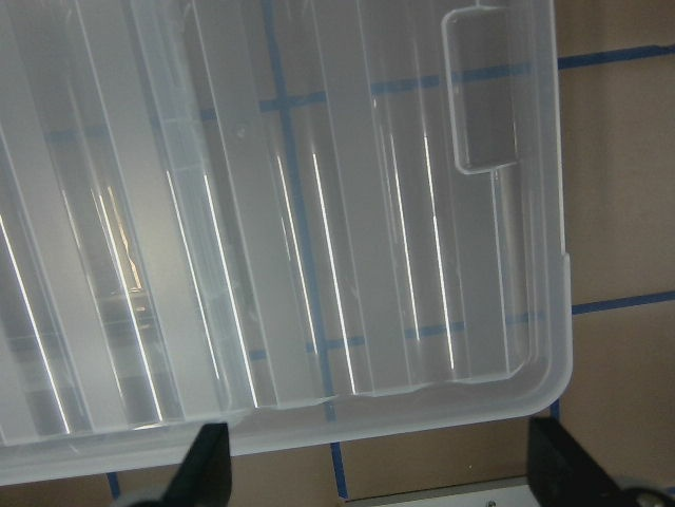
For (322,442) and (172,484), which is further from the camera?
(322,442)

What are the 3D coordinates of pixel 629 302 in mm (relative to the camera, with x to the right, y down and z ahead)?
(294, 50, 497)

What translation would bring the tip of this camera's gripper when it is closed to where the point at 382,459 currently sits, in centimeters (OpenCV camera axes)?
(3.5, 16.8, 37.7)

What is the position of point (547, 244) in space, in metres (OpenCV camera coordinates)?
(0.114, -0.005, 0.268)

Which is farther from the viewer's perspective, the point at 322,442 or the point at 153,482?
the point at 153,482

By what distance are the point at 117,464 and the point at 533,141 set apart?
30.9 centimetres

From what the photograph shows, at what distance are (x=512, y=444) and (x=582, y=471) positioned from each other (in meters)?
0.47

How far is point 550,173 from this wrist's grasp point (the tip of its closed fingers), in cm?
17.0

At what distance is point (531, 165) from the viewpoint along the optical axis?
26.8cm

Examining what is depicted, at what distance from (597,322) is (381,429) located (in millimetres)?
319

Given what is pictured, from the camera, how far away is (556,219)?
26.3 cm

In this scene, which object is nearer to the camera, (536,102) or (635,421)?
(536,102)

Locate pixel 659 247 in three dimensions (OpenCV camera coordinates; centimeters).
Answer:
(31.6, -0.6, 48.2)

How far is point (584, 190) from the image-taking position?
466 millimetres

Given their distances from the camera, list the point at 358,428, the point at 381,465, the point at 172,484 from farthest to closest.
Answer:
the point at 381,465 → the point at 358,428 → the point at 172,484

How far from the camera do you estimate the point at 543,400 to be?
288 millimetres

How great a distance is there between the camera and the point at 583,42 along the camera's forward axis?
0.43m

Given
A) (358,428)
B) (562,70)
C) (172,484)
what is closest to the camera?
(172,484)

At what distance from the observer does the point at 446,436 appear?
1.748 ft

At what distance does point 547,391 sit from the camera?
28.7cm

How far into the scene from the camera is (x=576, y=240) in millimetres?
478

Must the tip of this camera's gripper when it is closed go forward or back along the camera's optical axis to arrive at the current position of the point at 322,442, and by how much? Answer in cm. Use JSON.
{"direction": "forward", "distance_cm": 13.8}

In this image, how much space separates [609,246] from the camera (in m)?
0.48

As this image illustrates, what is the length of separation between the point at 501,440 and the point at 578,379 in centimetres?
10.5

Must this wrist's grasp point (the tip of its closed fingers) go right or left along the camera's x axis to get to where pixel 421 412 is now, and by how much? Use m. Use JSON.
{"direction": "right", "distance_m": 0.037}

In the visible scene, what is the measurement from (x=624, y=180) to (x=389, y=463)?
37.6cm

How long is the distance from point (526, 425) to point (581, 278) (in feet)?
0.56
